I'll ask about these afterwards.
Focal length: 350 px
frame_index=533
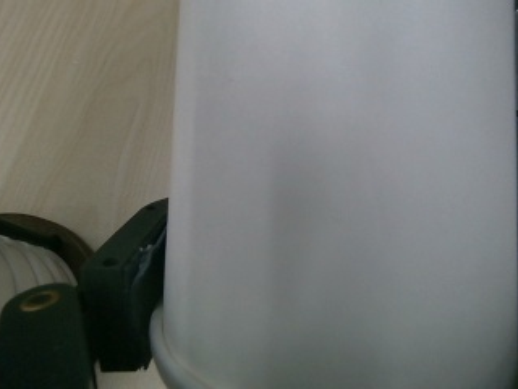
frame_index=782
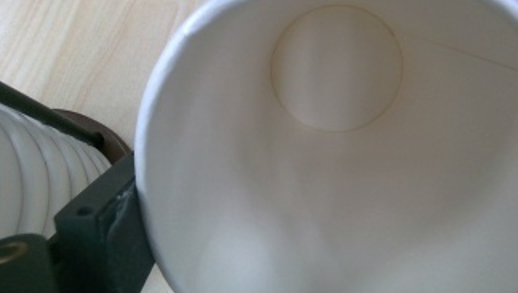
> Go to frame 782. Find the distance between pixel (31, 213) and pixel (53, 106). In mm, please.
A straight line from pixel (31, 213) to pixel (53, 106) would be 111 millimetres long.
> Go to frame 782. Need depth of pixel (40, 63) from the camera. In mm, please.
Seen from the camera, pixel (40, 63) lies at a depth of 217 millimetres.
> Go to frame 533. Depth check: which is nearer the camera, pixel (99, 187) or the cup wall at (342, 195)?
The nearer to the camera, of pixel (99, 187) and the cup wall at (342, 195), is the cup wall at (342, 195).
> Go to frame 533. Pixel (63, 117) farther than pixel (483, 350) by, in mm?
Relative to pixel (483, 350), pixel (63, 117) is further back by 168 millimetres.
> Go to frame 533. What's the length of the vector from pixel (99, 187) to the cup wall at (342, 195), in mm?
Measured point to point, pixel (99, 187) and the cup wall at (342, 195) are 189 millimetres apart.
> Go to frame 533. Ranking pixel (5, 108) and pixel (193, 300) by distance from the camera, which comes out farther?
For pixel (5, 108) versus pixel (193, 300), the deeper object is pixel (5, 108).
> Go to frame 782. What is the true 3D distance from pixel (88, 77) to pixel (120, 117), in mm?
distance from pixel (88, 77) to pixel (120, 117) is roughly 33 millimetres
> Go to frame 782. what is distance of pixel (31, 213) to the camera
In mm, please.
The estimated depth of pixel (31, 213) from the camera is 121 millimetres.
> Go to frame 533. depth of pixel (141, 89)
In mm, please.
Measured from the camera, pixel (141, 89) is 232 millimetres away.
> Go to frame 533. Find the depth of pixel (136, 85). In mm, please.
From where the picture was taken, pixel (136, 85) is about 234 millimetres away.
